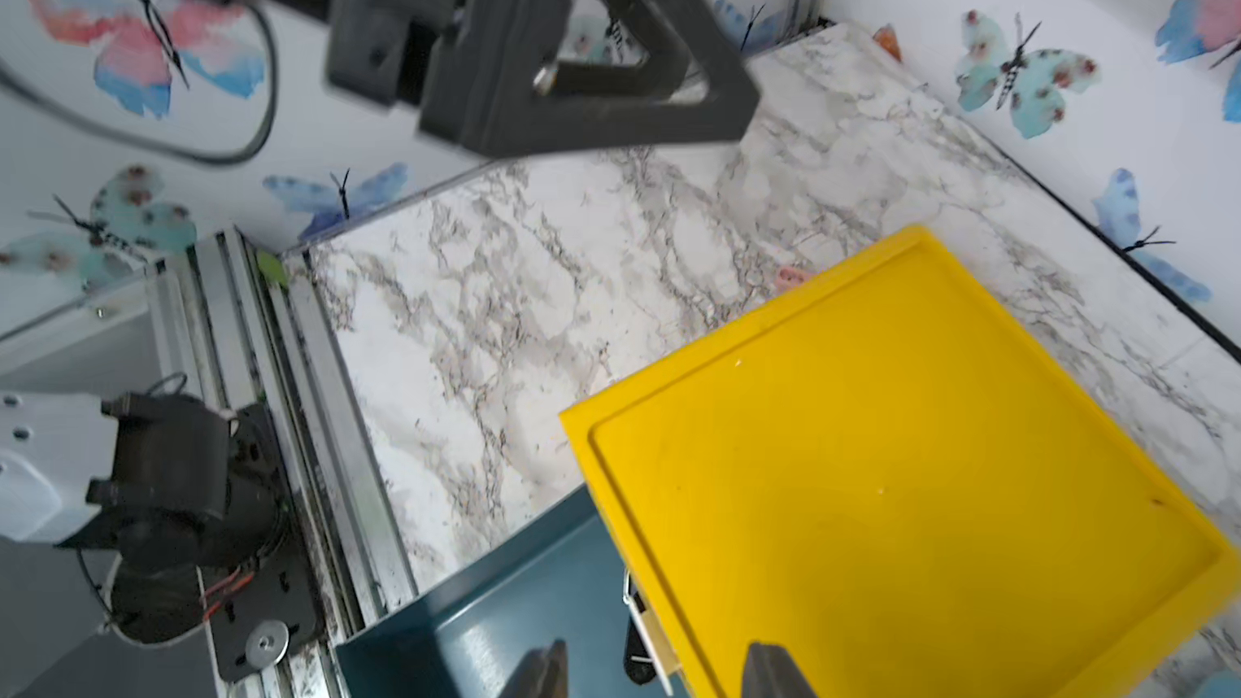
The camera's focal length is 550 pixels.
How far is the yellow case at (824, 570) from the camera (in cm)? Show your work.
True span ≈ 20.1 cm
Opposite edges: (690, 687), (1060, 368)
Apparent span = √((1060 − 690)² + (687 − 368)²) = 489 px
Distance from the camera = focal length × true span / apparent span = 550 × 20.1 / 489 = 22.6 cm
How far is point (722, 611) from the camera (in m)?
0.20
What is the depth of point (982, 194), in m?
0.57
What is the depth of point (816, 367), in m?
0.24
